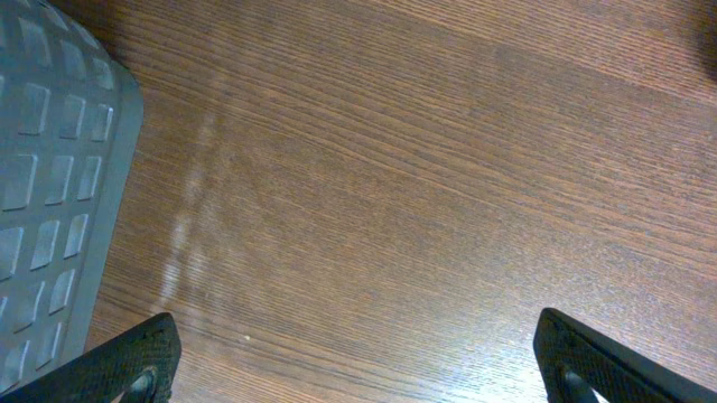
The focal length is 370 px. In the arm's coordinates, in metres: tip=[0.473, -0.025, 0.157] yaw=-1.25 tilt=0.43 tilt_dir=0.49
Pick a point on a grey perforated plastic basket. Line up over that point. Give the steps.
Grey perforated plastic basket: at (71, 99)
Going straight down, the gripper lands at: (374, 241)
Gap right in the picture ≈ -0.153 m
Gap up in the picture ≈ 0.081 m
Picture right, in the arm's axes = (cos(yaw), sin(yaw)) = (cos(-1.25), sin(-1.25)) = (0.315, -0.949)
Picture up, in the arm's axes = (-sin(yaw), cos(yaw)) = (0.949, 0.315)
Move = gap right × picture right + gap up × picture up = -0.153 × (0.315, -0.949) + 0.081 × (0.949, 0.315) = (0.029, 0.171) m
Goal = tip + move = (0.473, -0.025) + (0.029, 0.171) = (0.502, 0.146) m
Length of the move = √(0.029² + 0.171²) = 0.173 m
Lined up before moving (within 0.02 m)? 0.173 ≥ 0.02, so no
